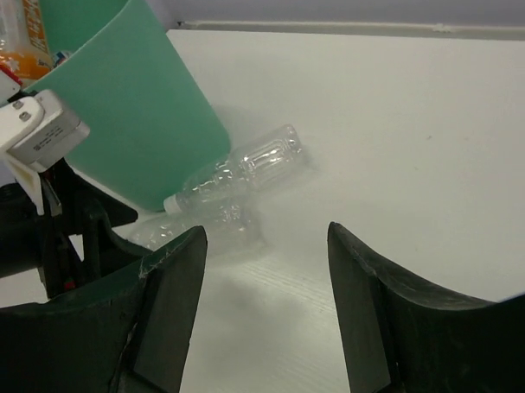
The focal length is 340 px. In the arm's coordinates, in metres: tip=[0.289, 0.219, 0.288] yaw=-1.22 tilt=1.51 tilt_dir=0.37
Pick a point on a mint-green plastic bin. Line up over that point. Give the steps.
Mint-green plastic bin: at (156, 129)
Going straight down, the gripper lands at: (355, 348)
Error right in the picture ≈ -0.184 m
Error up in the picture ≈ 0.229 m
Picture right, in the arm's axes = (cos(yaw), sin(yaw)) = (cos(-1.22), sin(-1.22)) = (0.344, -0.939)
Picture up, in the arm's axes = (-sin(yaw), cos(yaw)) = (0.939, 0.344)
Move = error right × picture right + error up × picture up = -0.184 × (0.344, -0.939) + 0.229 × (0.939, 0.344) = (0.152, 0.252) m
Target = tip + move = (0.289, 0.219) + (0.152, 0.252) = (0.441, 0.471) m
Length of the move = √(0.152² + 0.252²) = 0.294 m
Lined up before moving (within 0.02 m)? 0.294 ≥ 0.02, so no
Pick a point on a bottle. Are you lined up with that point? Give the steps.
Bottle: at (256, 166)
Going straight down, the gripper lands at: (355, 348)
Error right in the picture ≈ -0.094 m
Error up in the picture ≈ 0.225 m
Picture right, in the arm's axes = (cos(yaw), sin(yaw)) = (cos(-1.22), sin(-1.22)) = (0.344, -0.939)
Picture up, in the arm's axes = (-sin(yaw), cos(yaw)) = (0.939, 0.344)
Move = error right × picture right + error up × picture up = -0.094 × (0.344, -0.939) + 0.225 × (0.939, 0.344) = (0.179, 0.166) m
Target = tip + move = (0.289, 0.219) + (0.179, 0.166) = (0.468, 0.385) m
Length of the move = √(0.179² + 0.166²) = 0.244 m
Lined up (within 0.02 m)? 0.244 ≥ 0.02, so no
